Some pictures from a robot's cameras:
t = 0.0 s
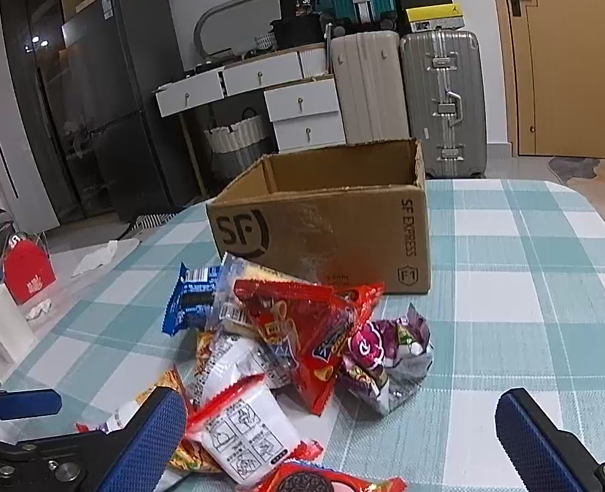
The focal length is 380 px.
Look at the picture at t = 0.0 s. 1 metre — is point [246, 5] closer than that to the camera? No.
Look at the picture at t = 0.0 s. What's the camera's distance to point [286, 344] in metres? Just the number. 0.24
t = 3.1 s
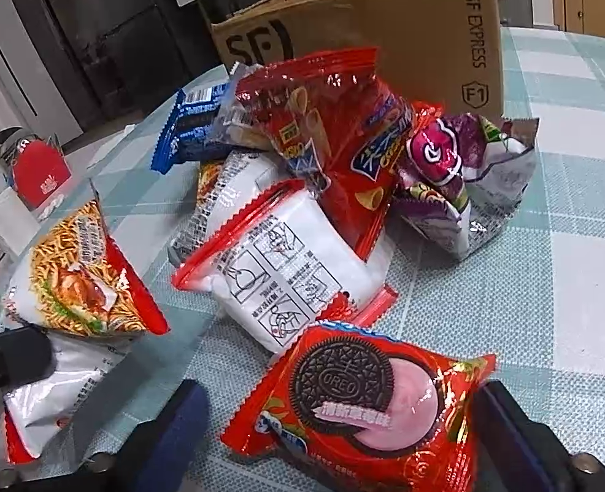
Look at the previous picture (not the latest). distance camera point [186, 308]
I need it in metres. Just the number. 0.31
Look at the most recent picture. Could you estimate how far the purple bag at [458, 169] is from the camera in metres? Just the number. 0.15
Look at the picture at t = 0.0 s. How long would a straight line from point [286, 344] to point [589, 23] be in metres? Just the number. 3.15
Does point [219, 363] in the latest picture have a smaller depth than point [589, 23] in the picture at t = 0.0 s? Yes.
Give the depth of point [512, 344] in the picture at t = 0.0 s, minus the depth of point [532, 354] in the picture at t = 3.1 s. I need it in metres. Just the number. 0.14
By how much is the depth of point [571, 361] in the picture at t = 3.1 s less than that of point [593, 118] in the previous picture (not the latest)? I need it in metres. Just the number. 2.03
